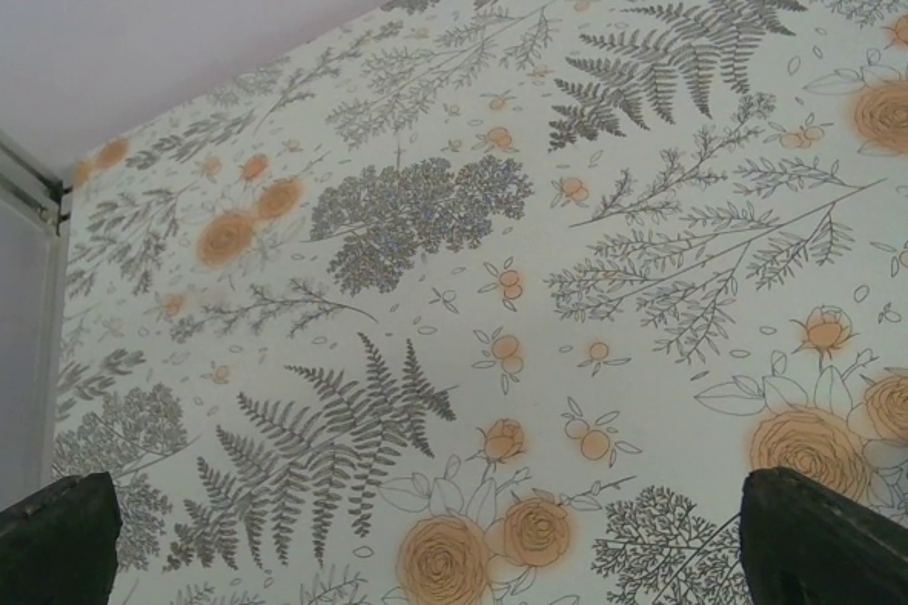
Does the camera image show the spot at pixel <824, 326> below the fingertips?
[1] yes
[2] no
2
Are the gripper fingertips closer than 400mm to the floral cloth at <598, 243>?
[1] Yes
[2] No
1
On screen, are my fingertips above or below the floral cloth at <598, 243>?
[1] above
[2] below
2
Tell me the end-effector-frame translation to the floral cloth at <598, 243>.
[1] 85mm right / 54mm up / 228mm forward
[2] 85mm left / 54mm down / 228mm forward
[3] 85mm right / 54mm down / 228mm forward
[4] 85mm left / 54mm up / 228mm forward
3
